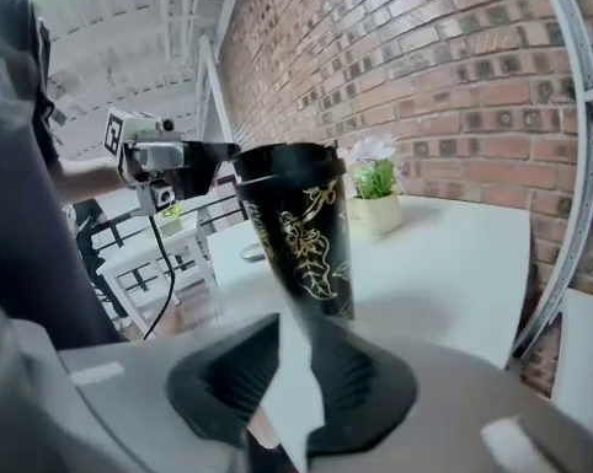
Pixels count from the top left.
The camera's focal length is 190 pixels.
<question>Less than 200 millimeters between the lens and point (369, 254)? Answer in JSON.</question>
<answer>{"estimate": false}</answer>
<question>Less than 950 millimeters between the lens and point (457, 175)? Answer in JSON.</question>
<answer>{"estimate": true}</answer>
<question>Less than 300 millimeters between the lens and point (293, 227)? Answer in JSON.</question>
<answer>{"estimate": true}</answer>
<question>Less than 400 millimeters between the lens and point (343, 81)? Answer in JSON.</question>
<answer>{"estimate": false}</answer>
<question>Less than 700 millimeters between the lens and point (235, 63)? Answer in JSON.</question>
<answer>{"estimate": false}</answer>
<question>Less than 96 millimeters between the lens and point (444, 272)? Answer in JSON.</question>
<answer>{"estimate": false}</answer>
